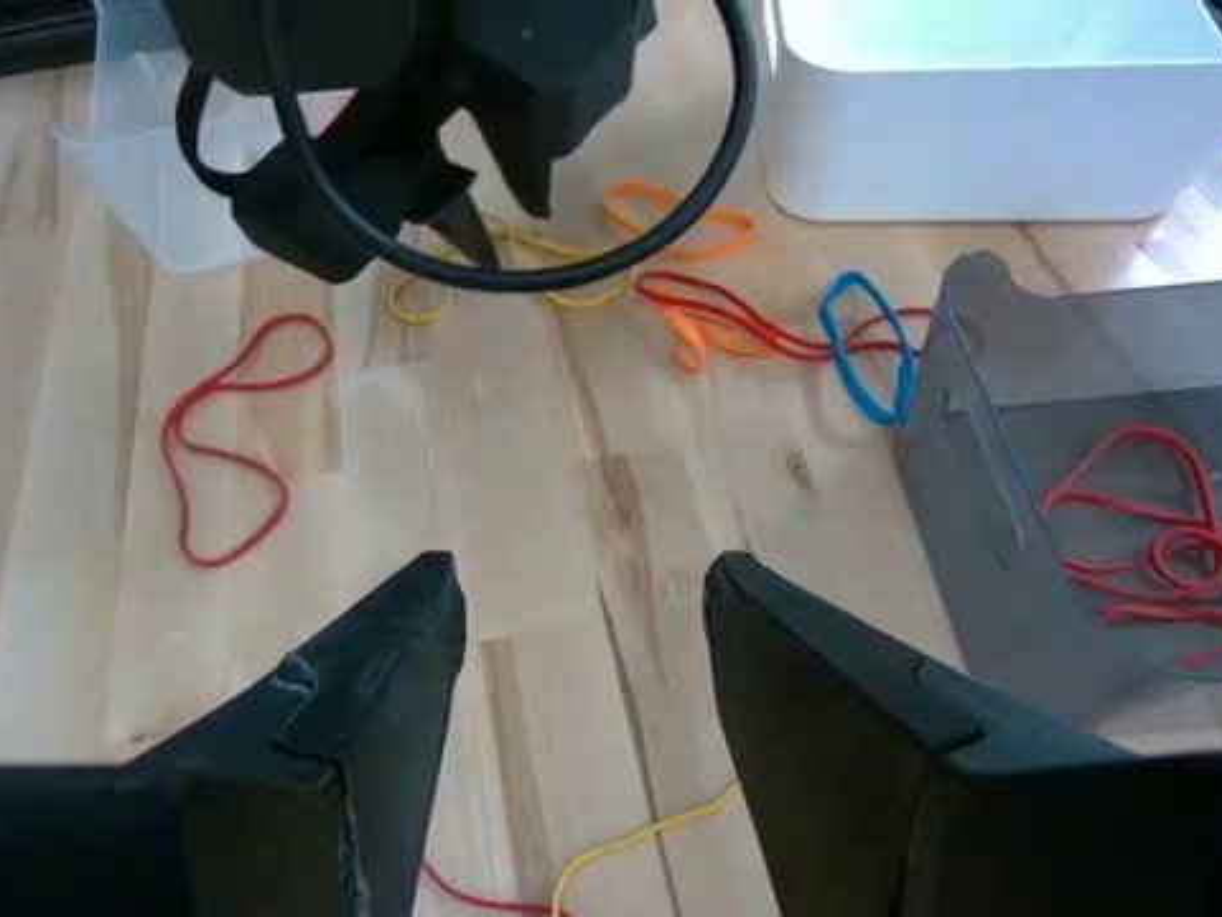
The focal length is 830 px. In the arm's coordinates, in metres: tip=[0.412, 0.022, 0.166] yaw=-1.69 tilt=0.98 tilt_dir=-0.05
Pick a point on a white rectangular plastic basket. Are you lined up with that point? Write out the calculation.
White rectangular plastic basket: at (961, 110)
Spot straight below the gripper: (617, 844)
Offset right in the image ≈ 0.152 m
Offset up in the image ≈ 0.246 m
Image right, in the arm's axes = (cos(yaw), sin(yaw)) = (cos(-1.69), sin(-1.69)) = (-0.119, -0.993)
Image up, in the arm's axes = (-sin(yaw), cos(yaw)) = (0.993, -0.119)
Move = offset right × image right + offset up × image up = 0.152 × (-0.119, -0.993) + 0.246 × (0.993, -0.119) = (0.226, -0.180) m
New position = tip + move = (0.412, 0.022) + (0.226, -0.180) = (0.638, -0.158) m
Length of the move = √(0.226² + (-0.180)²) = 0.289 m
Lined up (within 0.02 m)? 0.289 ≥ 0.02, so no
